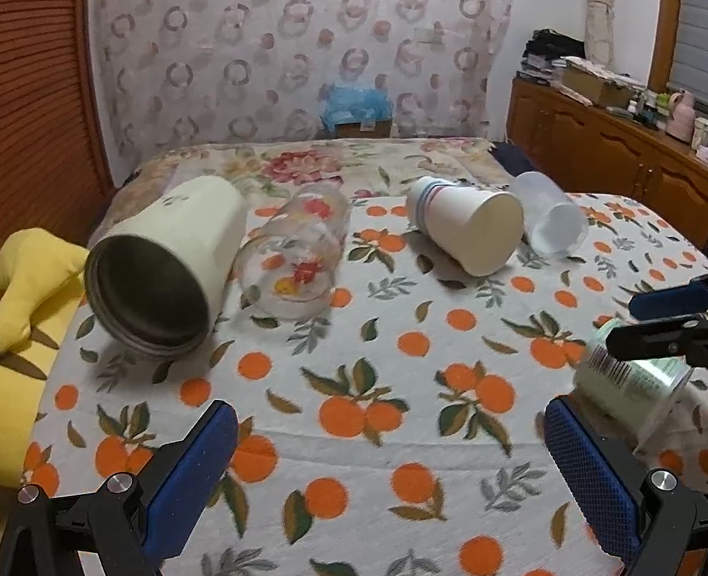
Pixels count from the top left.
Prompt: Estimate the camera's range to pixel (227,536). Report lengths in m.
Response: 0.14 m.

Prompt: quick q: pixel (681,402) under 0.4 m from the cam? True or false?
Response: True.

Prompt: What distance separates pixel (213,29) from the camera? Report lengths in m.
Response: 1.54 m.

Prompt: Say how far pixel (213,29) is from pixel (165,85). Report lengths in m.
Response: 0.40 m.

